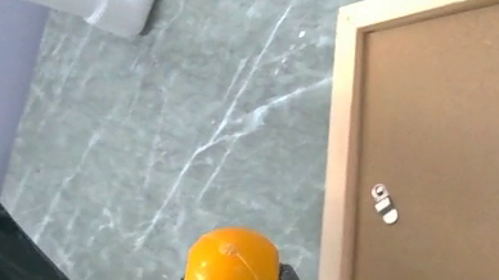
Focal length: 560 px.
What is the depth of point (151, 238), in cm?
45.5
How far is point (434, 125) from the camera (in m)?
0.28
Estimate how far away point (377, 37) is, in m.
0.31
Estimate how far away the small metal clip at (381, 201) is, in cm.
29.3
